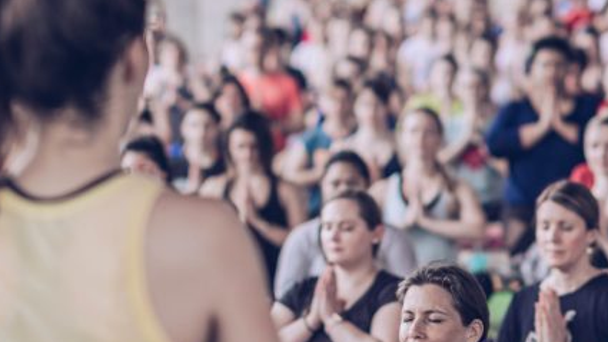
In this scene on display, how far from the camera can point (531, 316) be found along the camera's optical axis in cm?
462

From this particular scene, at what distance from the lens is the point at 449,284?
397 centimetres

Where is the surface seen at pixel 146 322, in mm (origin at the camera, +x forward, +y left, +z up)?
(1773, 184, -178)

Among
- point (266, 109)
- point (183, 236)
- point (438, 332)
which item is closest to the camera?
point (183, 236)

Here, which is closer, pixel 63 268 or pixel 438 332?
pixel 63 268

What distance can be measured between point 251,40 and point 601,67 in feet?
8.29

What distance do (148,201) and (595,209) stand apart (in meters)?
3.20

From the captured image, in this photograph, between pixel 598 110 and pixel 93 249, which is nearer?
pixel 93 249

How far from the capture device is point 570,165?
25.4ft

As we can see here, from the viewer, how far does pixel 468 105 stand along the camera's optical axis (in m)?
8.95

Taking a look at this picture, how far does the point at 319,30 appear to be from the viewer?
550 inches

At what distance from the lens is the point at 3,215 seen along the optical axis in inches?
72.9

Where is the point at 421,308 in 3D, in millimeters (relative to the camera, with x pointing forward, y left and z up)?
(3947, -307, -360)

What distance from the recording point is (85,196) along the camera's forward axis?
1.82 meters

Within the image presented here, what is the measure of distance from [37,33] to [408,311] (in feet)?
7.69

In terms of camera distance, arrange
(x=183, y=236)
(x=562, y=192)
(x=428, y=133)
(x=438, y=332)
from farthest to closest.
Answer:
(x=428, y=133) > (x=562, y=192) > (x=438, y=332) > (x=183, y=236)

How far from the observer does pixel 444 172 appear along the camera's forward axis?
7.05 metres

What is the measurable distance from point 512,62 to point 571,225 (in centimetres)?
813

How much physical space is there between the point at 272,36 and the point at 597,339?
652 centimetres

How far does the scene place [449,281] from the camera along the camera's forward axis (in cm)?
397

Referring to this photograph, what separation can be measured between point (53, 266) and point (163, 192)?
16 cm

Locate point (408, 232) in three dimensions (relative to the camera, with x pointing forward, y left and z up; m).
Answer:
(6.83, -0.47, -0.28)

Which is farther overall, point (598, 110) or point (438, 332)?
point (598, 110)
